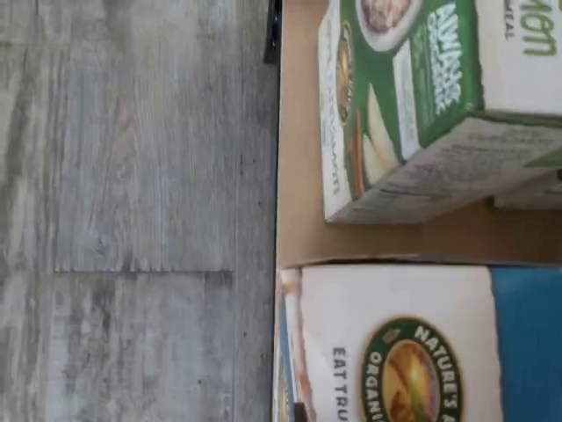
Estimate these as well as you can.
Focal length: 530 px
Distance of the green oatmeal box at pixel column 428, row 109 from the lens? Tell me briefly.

Roughly 160 mm from the viewpoint.

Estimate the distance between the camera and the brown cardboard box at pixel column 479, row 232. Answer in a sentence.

That's 342 mm.

